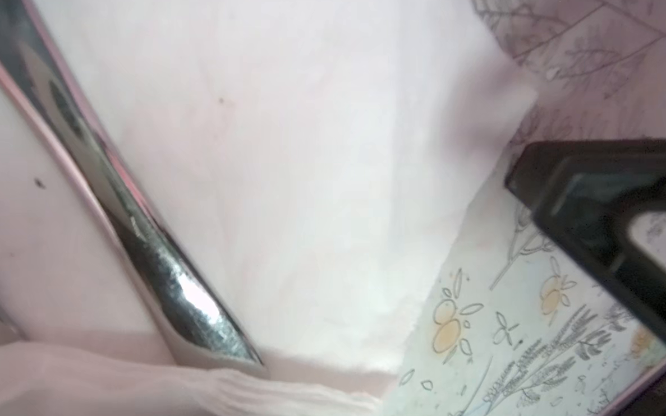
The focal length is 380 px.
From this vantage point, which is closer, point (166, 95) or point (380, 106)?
point (166, 95)

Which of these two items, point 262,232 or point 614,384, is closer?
point 262,232

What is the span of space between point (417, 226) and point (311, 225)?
0.036 m

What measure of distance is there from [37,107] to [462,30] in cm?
9.8

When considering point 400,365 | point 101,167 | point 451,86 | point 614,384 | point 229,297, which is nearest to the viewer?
point 101,167

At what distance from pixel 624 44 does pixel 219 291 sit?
155mm

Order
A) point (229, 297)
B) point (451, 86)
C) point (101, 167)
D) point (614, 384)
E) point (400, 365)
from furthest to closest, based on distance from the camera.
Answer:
point (614, 384), point (400, 365), point (451, 86), point (229, 297), point (101, 167)

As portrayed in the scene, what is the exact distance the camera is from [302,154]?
0.082 metres

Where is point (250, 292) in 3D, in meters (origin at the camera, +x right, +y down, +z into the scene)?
(-0.020, 0.019, 0.084)

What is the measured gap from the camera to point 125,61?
60mm

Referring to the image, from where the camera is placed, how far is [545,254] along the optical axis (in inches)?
6.36

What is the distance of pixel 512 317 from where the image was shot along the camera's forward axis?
0.161 m

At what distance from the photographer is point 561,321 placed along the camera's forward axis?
18.4 centimetres

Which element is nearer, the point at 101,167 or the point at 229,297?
the point at 101,167

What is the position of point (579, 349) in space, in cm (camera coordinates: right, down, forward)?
(10.8, 6.1, 20.1)

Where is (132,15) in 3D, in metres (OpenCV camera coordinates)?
(-0.034, -0.030, 0.059)

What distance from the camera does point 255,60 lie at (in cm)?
7.2

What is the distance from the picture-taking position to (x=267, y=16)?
7.1cm

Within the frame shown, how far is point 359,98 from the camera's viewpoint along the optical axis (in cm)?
8.8

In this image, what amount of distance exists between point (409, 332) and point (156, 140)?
0.095m

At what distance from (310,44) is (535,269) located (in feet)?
0.409

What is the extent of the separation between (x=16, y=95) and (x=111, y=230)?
0.026 meters

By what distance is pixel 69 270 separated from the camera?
0.203 ft
